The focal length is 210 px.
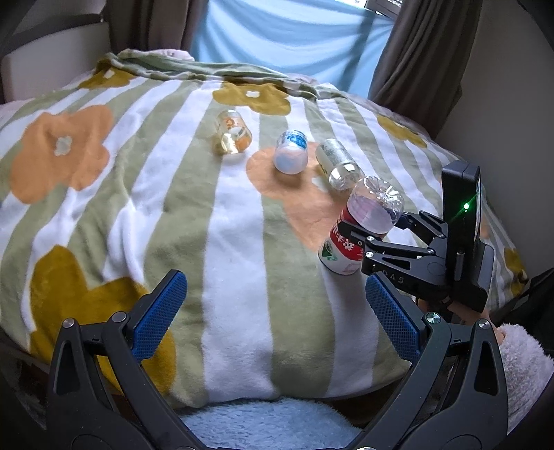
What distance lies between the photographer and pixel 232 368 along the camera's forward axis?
0.16m

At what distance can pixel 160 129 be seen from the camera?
379mm

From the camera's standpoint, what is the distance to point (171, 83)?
523 millimetres

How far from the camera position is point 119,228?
21.7cm

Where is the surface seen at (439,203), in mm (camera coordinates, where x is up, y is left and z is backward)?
(30, -440, -459)

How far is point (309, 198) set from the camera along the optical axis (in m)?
0.35

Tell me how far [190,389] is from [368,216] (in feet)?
0.81

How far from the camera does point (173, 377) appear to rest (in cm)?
13.8

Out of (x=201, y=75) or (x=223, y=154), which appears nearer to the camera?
(x=223, y=154)

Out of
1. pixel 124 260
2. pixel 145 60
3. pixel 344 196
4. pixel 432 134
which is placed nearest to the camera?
pixel 124 260

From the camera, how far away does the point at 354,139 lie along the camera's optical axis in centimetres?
54.9

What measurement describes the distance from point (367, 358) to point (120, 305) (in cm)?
28.9

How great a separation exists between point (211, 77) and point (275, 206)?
1.955 ft

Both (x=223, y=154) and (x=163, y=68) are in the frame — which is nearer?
(x=223, y=154)

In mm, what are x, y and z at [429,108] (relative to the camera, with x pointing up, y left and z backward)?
(725, -1045, -1059)

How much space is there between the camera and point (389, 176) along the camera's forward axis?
479 millimetres

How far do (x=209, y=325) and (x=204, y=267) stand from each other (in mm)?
65

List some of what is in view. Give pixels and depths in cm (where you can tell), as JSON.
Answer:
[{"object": "green indicator light", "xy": [466, 206]}, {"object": "fluffy white sleeve", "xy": [525, 366]}, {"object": "grey-label cup", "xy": [337, 162], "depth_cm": 35.7}, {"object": "striped blanket", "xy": [104, 193], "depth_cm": 24.5}, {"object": "blue-label cup", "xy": [291, 155], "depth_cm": 35.4}, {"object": "orange-print cup", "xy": [232, 136], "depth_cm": 36.8}]
